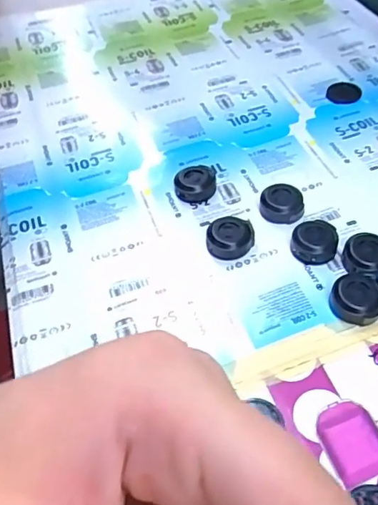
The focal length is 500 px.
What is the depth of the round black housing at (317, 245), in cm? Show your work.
Edge pixels: (290, 242), (338, 242)
True span ≈ 3.1 cm
Span in the image = 338 − 290 = 48 px
Depth = focal length × true span ÷ span in the image = 500 × 3.1 ÷ 48 = 32.3 cm
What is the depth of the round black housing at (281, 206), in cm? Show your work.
Edge pixels: (259, 204), (304, 204)
True span ≈ 3.1 cm
Span in the image = 304 − 259 = 45 px
Depth = focal length × true span ÷ span in the image = 500 × 3.1 ÷ 45 = 34.4 cm
